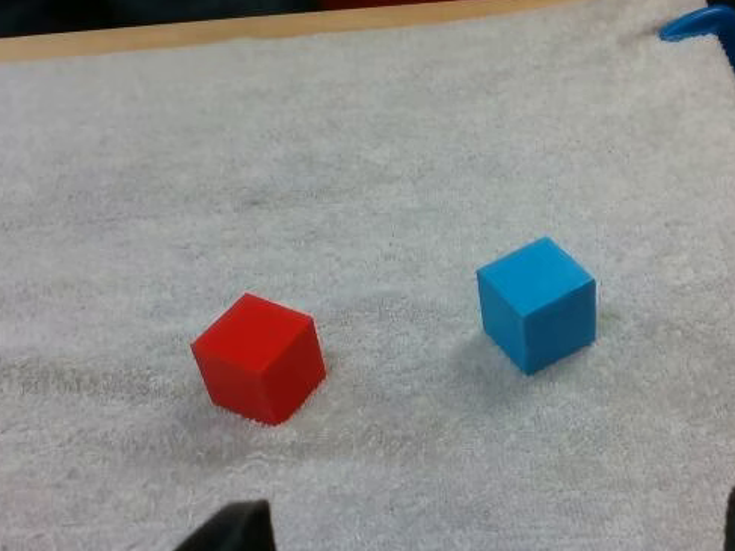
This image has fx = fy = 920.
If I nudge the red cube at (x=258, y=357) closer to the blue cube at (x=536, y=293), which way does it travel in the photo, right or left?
Right
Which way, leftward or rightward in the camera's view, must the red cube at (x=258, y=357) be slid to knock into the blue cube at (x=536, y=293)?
Rightward
